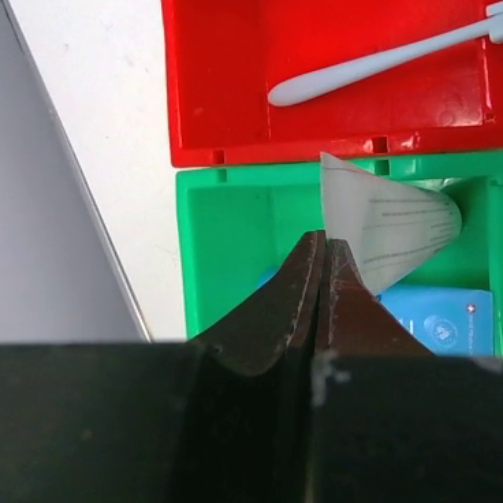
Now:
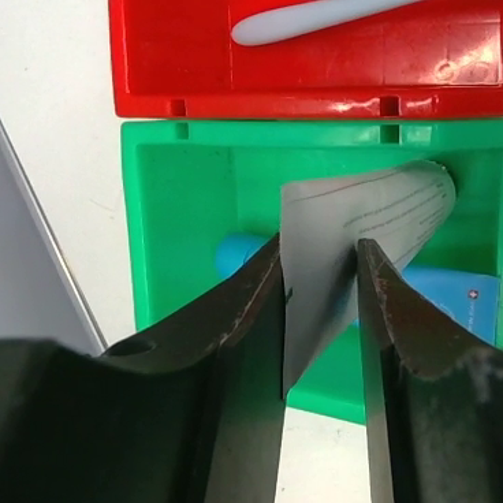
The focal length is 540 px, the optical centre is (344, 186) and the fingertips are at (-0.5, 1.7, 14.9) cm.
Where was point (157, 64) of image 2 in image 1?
[205, 124]
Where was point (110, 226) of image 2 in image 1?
[172, 267]
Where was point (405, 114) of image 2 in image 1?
[392, 150]
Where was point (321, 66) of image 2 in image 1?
[342, 118]
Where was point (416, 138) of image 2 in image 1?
[403, 170]
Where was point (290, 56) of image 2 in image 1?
[316, 112]
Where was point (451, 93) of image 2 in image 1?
[431, 131]
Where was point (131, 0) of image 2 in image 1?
[184, 75]
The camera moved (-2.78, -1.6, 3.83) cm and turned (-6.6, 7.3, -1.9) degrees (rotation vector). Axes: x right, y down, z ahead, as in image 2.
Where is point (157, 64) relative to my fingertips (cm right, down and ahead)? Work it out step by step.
In image 1: (205, 124)
Lens distortion: small
With the camera's turn undone = (205, 124) rotated by (6.6, -7.3, 1.9) degrees = (128, 50)
Shift in x = 128 - 157 = -29 px
Pixels from centre = 128 - 344 = -216 px
Depth = (focal length × move right - pixels from centre × move ahead) / shift = (540 × (-2.78) - (-216) × 3.83) / (-29) = (-1501.2 - (-827.28)) / (-29) = -673.92 / (-29) = 23.2 cm
Right of the camera = (x - centre x) × depth / focal length = (157 - 344) × 23.2 / 540 = -8.0 cm
Down from the camera = (y - centre y) × depth / focal length = (64 - 186) × 23.2 / 540 = -5.2 cm
Offset = (right, down, depth) - fingertips = (-8.0, -5.2, 23.2) - (-0.5, 1.7, 14.9) = (-7.5, -6.9, 8.3) cm
Between the fingers? no
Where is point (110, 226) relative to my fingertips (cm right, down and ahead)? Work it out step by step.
In image 1: (172, 267)
Lens distortion: small
With the camera's turn undone = (172, 267) rotated by (6.6, -7.3, 1.9) degrees = (93, 200)
Shift in y = 200 - 226 = -26 px
Pixels from centre = 200 - 186 = 14 px
Depth = (focal length × move down - pixels from centre × move ahead) / shift = (540 × (-1.6) - 14 × 3.83) / (-26) = (-864 - 53.62) / (-26) = -917.62 / (-26) = 35.3 cm
Right of the camera ≈ -15.5 cm
Down from the camera ≈ 2.6 cm
Offset = (right, down, depth) - fingertips = (-15.5, 2.6, 35.3) - (-0.5, 1.7, 14.9) = (-15.0, 0.9, 20.4) cm
Between the fingers? no
